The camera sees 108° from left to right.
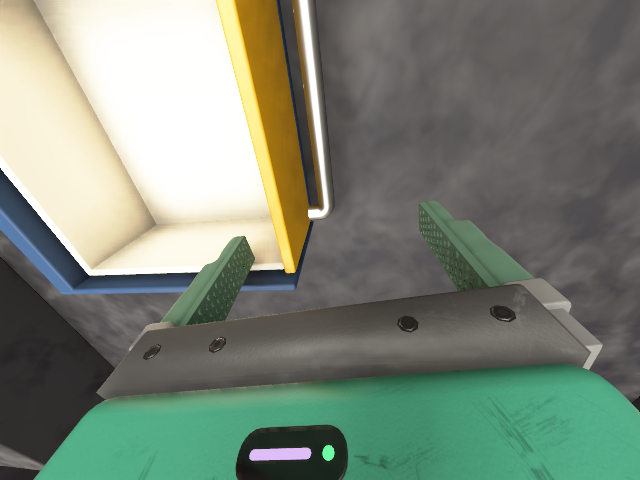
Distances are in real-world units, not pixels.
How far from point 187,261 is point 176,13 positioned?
171mm

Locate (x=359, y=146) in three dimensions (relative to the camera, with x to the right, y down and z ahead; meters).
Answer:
(0.034, -0.080, 0.200)

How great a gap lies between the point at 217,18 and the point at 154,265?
0.594 ft

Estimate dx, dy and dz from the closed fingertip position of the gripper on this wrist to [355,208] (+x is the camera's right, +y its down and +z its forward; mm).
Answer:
(29, -27, 79)

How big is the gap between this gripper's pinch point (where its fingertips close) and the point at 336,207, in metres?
0.085

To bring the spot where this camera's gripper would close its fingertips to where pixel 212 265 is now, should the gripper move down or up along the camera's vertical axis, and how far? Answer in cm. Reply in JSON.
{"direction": "down", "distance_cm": 1.9}

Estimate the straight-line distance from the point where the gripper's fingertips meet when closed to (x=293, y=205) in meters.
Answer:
0.036

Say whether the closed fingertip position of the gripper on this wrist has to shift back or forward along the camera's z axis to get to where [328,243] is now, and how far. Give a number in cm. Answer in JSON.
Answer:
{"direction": "forward", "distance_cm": 10.4}

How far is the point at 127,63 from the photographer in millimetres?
177

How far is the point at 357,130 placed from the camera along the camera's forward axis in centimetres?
19.4

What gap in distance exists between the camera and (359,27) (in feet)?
0.525

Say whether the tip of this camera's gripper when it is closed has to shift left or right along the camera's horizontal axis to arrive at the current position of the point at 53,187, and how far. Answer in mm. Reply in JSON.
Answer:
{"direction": "left", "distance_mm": 197}

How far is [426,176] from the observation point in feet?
0.683

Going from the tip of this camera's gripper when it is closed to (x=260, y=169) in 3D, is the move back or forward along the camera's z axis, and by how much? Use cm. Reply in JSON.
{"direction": "back", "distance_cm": 2.5}

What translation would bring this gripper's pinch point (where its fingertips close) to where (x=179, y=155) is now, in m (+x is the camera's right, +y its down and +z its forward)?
(-0.132, -0.071, 0.058)

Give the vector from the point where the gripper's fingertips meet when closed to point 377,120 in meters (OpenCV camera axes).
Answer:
(0.040, -0.092, 0.036)

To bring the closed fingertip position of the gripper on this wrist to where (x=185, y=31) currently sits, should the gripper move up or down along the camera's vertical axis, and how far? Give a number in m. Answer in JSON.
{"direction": "up", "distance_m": 0.140}

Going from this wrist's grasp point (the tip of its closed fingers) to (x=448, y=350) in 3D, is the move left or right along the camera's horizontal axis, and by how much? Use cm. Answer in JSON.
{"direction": "right", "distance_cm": 2.0}

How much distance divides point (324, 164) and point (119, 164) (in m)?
0.199

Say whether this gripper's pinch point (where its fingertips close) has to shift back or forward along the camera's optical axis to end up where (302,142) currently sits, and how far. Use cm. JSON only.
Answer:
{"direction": "forward", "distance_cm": 5.1}
